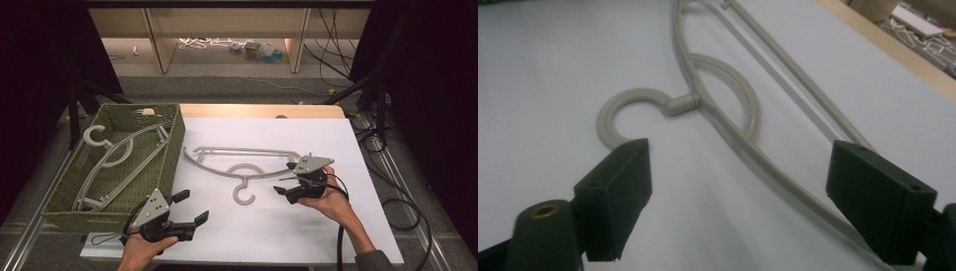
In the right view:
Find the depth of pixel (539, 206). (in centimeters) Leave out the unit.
6.2
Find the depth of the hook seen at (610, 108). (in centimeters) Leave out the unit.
20.2
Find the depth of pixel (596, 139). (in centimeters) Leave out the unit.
18.7
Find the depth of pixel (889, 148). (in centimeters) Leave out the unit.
21.9
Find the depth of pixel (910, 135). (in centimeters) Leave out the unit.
23.2
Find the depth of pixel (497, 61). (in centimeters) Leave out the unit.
21.9
